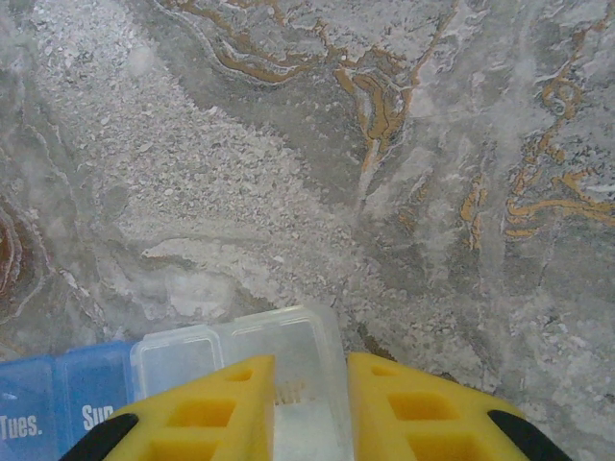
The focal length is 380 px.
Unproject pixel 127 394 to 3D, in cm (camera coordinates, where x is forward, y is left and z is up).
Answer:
(10.7, 5.2, -4.7)

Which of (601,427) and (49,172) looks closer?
(601,427)

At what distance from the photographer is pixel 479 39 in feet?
0.362

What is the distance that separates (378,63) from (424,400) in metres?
0.097

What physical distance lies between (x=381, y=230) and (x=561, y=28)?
0.076 metres

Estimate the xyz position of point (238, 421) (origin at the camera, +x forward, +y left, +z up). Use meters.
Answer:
(0.062, 0.012, -0.032)

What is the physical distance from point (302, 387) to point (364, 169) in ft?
0.227

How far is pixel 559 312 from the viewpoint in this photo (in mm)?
99

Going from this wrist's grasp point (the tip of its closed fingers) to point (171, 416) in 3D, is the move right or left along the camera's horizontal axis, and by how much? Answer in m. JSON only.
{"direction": "left", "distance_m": 0.025}

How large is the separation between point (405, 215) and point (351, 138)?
30 mm

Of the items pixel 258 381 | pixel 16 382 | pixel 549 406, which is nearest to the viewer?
pixel 258 381

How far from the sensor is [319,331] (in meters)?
0.115

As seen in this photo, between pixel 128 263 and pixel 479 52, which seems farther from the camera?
pixel 128 263

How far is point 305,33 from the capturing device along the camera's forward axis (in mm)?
126

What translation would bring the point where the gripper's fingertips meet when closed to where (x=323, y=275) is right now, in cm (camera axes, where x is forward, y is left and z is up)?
(2.3, -0.3, 2.2)

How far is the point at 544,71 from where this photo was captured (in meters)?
0.105

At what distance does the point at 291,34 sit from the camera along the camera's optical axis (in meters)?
0.127

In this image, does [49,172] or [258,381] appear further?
[49,172]

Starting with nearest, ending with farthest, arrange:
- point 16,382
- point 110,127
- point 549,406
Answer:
1. point 549,406
2. point 16,382
3. point 110,127

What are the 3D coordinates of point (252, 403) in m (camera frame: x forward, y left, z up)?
(0.067, 0.010, -0.031)

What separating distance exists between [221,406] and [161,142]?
10.0 centimetres

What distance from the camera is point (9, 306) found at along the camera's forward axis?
15.0cm

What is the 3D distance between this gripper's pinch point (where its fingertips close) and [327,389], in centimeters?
2.3

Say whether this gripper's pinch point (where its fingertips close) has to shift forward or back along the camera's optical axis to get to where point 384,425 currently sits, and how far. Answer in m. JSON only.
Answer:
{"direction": "back", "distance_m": 0.033}

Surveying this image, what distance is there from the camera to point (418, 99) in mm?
114

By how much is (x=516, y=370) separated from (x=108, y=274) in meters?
0.138

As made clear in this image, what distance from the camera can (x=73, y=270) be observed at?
143mm
